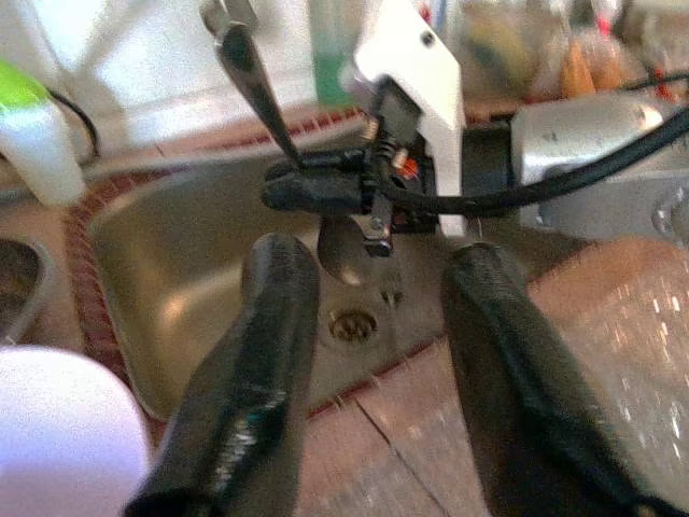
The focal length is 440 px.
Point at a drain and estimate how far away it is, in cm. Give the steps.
Location: (352, 327)
Endpoints: (329, 326), (377, 326)
Size in pixels = 377 - 329 = 48 px
Actual size: about 5.1 cm
Distance from the camera = focal length * actual size / size in pixels = 440 * 5.1 / 48 = 46.8 cm
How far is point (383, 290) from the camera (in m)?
0.506
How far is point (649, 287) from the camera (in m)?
0.240
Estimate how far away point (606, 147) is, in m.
0.179
